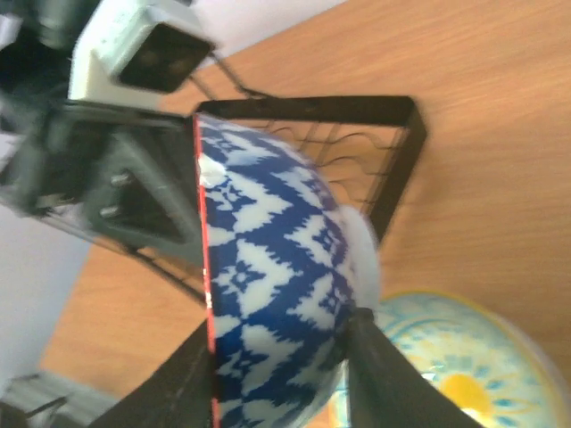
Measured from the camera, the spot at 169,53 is 17.0 centimetres away.
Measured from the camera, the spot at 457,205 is 34.5 centimetres away.
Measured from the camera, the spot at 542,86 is 35.4 centimetres away.
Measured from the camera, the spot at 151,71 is 17.5 centimetres away.
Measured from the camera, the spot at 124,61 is 16.1 centimetres away.
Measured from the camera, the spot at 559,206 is 29.6 centimetres away.
